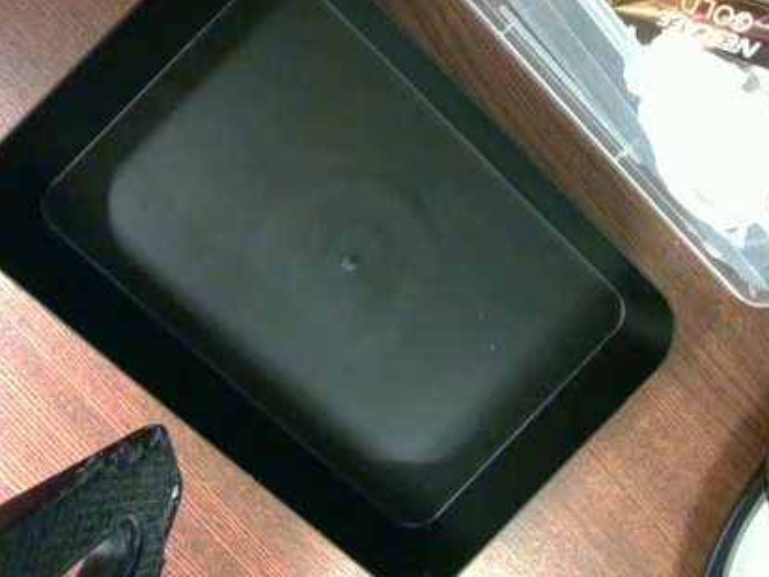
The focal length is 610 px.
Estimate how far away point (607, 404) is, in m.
0.29
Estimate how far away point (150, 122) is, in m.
0.28
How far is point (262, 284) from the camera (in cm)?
29.6
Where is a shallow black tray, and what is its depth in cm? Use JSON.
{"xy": [258, 200], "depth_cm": 29.1}
